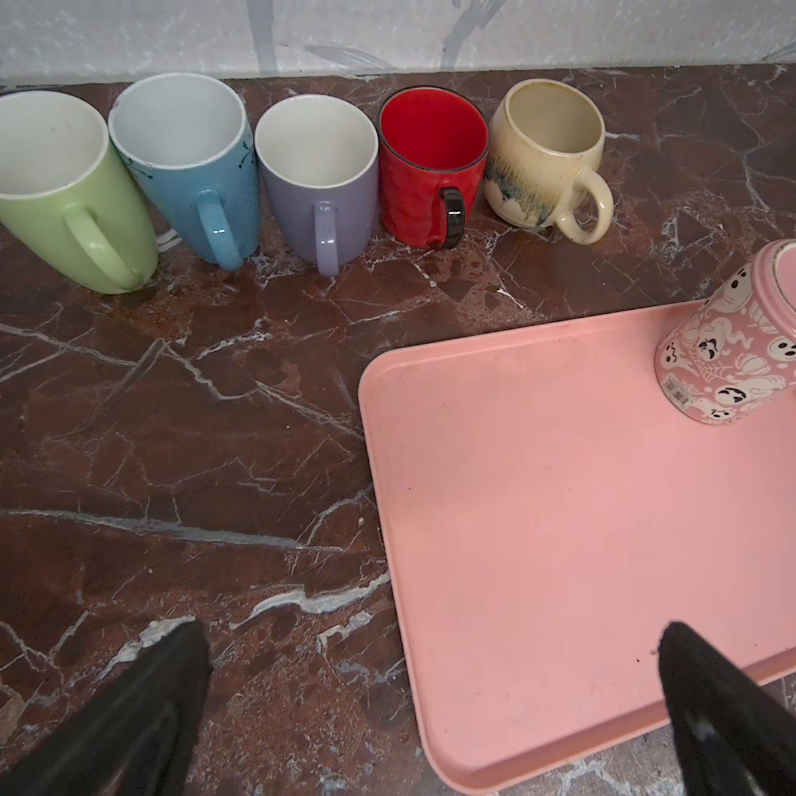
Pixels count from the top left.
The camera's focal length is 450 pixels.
200 mm: is the cream mug @ (549, 125) wider than that? nope
Need the closer of the cream mug @ (549, 125) and the pink ghost-print mug @ (788, 319) to the camera. the pink ghost-print mug
If you measured from the camera, would the red mug @ (434, 134) or the pink tray be closer? the pink tray
